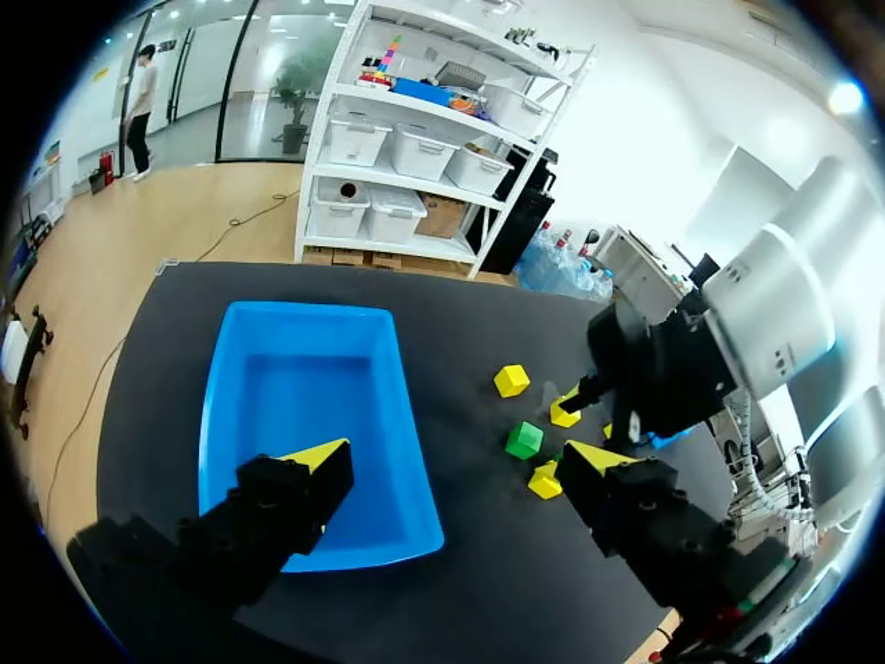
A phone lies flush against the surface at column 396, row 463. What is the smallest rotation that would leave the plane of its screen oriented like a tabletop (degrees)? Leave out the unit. 85
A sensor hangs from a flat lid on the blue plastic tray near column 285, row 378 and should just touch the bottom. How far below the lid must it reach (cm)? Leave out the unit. 6.8
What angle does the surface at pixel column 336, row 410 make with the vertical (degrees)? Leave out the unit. 89
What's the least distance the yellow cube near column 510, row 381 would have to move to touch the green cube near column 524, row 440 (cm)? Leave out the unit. 5.3
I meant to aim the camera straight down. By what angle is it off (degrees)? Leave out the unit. 47
